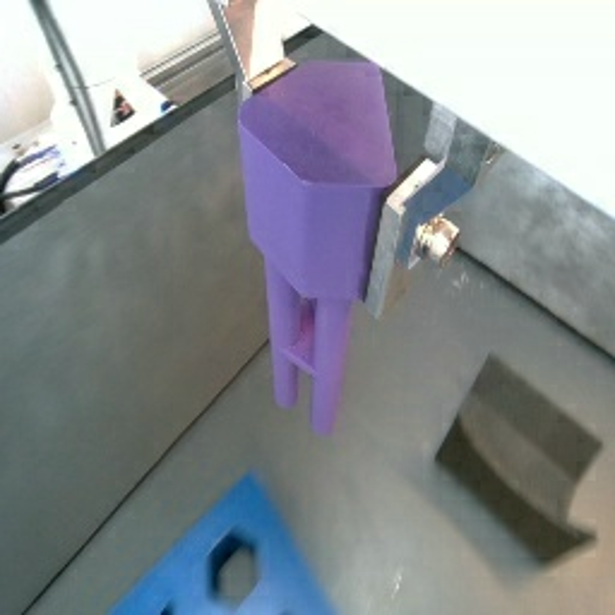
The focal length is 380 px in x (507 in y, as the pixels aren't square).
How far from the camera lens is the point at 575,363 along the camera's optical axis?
1.475 ft

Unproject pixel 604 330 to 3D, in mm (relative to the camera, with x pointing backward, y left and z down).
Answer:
(-449, -367, 18)

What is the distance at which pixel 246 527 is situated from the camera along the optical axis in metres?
0.318

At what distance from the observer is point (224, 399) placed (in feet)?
1.408

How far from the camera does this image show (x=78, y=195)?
1.132 feet

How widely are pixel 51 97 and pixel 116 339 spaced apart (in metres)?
0.639

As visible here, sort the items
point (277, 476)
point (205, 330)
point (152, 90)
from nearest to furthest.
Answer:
point (277, 476), point (205, 330), point (152, 90)

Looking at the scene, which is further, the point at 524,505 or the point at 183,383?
the point at 183,383

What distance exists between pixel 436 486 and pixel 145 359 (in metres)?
0.312

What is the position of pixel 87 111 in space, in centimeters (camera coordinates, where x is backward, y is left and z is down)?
(-46.8, 26.7, -18.7)

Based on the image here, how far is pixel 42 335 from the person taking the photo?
0.332 meters

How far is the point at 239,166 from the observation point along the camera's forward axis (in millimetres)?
434

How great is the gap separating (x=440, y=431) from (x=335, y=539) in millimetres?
147

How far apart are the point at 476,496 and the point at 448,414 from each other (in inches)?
2.81

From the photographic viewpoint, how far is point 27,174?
54.1 centimetres

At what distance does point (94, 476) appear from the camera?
0.357 m

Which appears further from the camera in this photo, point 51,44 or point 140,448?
point 51,44

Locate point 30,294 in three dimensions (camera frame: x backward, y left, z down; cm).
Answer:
(-32.6, 23.7, -1.0)

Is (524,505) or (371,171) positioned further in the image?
(524,505)

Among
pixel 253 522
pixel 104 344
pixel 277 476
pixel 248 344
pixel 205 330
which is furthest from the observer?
pixel 248 344

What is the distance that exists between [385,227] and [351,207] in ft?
0.047

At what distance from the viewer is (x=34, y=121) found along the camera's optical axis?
77.8cm

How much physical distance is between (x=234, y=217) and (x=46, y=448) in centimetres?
25.0
